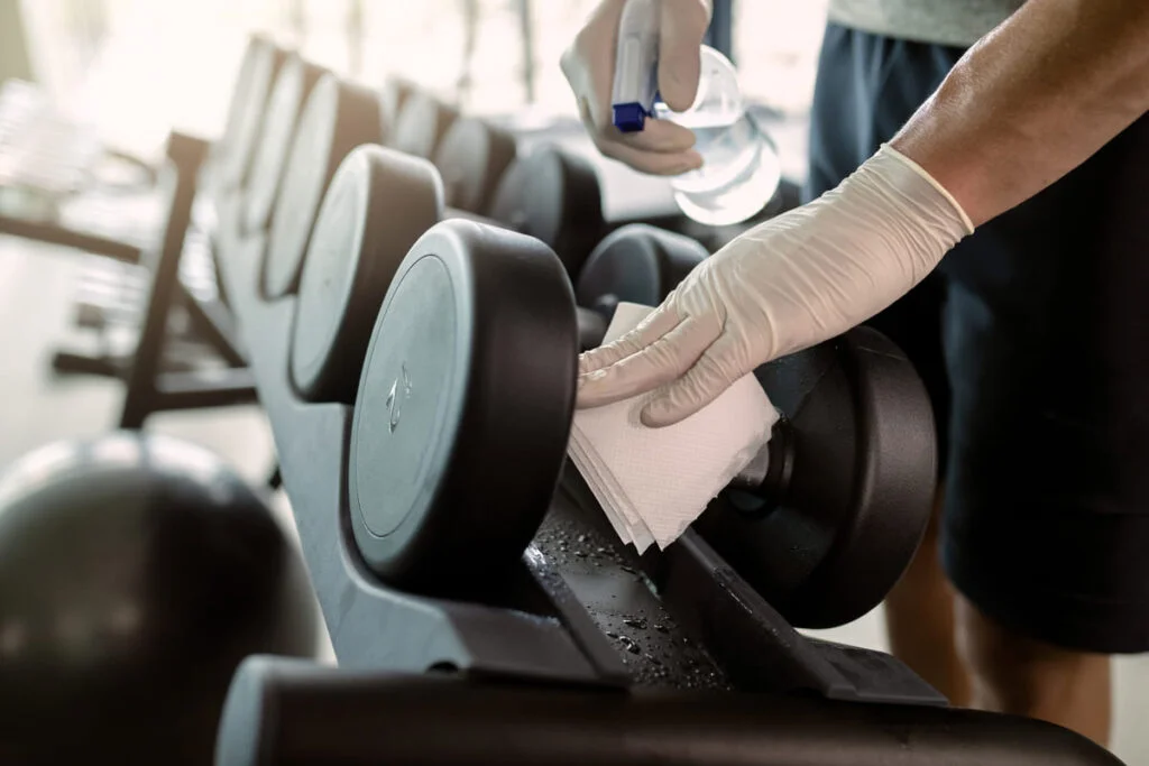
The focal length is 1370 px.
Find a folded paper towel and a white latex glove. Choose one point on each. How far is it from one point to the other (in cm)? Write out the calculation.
Folded paper towel: pixel (667, 455), depth ≈ 67.0 cm
White latex glove: pixel (781, 291), depth ≈ 69.4 cm
Difference across the image ≈ 10.1 cm
Depth difference = 69.4 − 67.0 = 2.4 cm
Distance = √(difference across the image² + depth difference²) = √(10.1² + 2.4²) = 10.4 cm
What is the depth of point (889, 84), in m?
0.883
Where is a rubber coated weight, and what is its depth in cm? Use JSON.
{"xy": [462, 405], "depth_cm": 58.7}
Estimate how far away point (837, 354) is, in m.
0.726
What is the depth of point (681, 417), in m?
0.675
